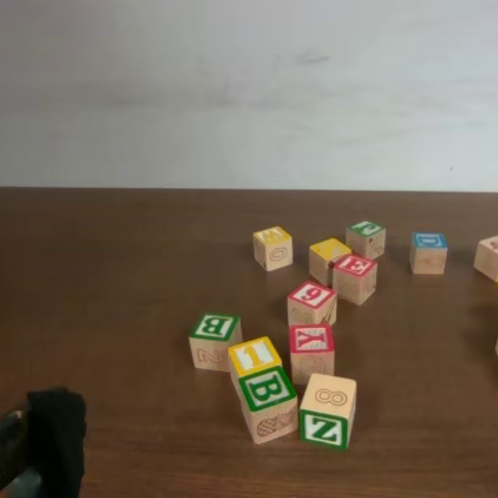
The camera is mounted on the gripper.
- the pale wooden block at (x=329, y=394) broader than 5 cm
A: Yes B: No
- B: No
